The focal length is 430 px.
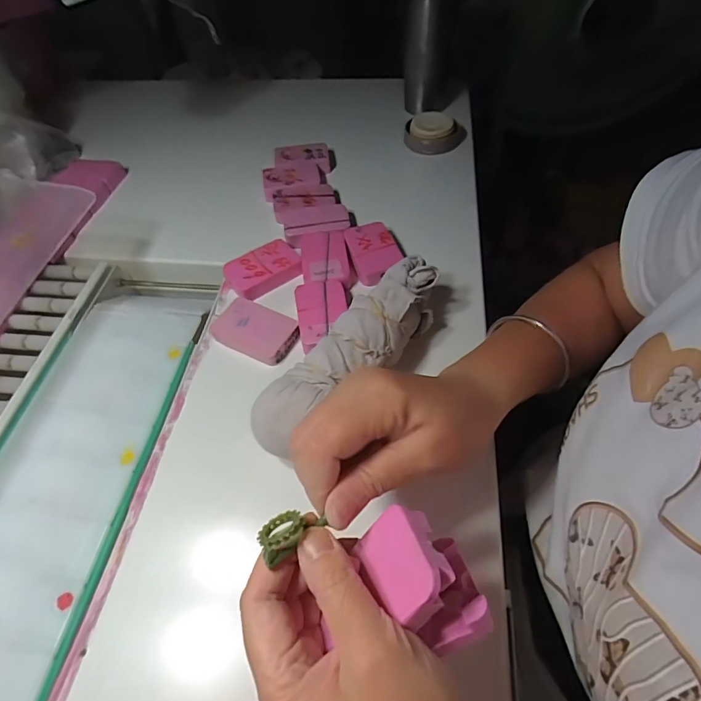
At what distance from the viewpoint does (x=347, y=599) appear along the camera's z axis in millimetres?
177

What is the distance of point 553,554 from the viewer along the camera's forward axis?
0.285 meters

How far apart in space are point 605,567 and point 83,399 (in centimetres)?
38.3

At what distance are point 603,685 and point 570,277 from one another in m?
0.271

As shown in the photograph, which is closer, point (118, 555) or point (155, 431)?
point (118, 555)

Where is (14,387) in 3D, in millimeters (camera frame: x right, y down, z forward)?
(-300, 33, 384)

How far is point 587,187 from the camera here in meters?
1.199

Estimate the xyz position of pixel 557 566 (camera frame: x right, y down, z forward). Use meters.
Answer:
(0.133, 0.139, 0.277)

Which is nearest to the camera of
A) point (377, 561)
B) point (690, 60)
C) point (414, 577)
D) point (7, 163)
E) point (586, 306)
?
point (414, 577)

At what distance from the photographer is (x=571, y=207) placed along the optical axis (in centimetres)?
122.3

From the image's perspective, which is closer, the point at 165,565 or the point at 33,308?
the point at 33,308

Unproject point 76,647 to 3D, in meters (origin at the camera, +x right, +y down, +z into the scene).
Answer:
(-0.168, 0.183, 0.265)

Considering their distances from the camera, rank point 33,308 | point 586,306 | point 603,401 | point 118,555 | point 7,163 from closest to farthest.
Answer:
point 603,401, point 118,555, point 586,306, point 33,308, point 7,163

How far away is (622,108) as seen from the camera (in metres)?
0.848

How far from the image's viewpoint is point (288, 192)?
1.641 feet

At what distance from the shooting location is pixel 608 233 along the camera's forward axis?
1281 mm

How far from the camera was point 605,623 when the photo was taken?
0.693ft

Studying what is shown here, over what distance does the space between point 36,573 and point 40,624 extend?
0.104 feet

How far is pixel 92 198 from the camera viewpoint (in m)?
0.387

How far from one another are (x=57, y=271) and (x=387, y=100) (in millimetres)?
537

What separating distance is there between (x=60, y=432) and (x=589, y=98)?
1.015 m

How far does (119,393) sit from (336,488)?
9.50 inches

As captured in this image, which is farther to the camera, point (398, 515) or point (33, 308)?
point (33, 308)
